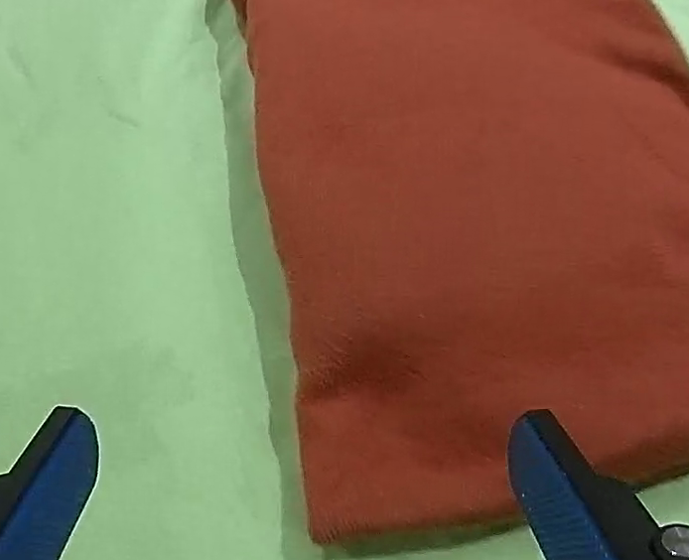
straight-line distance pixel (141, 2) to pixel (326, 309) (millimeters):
224
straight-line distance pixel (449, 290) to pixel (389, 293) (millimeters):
19
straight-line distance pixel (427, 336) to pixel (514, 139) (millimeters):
92
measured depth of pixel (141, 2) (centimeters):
30.2
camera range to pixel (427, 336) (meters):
0.188
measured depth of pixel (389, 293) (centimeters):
19.3
